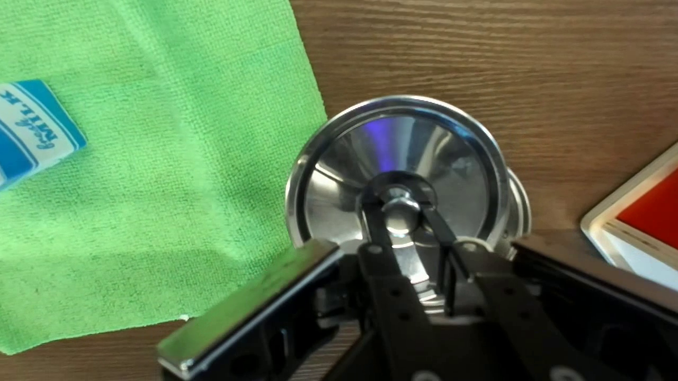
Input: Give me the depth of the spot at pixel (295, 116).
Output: 21.6 cm
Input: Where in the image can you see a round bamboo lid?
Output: no round bamboo lid visible
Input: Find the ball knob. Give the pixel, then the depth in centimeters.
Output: (401, 216), 16.9 cm
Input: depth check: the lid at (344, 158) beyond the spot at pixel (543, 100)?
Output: no
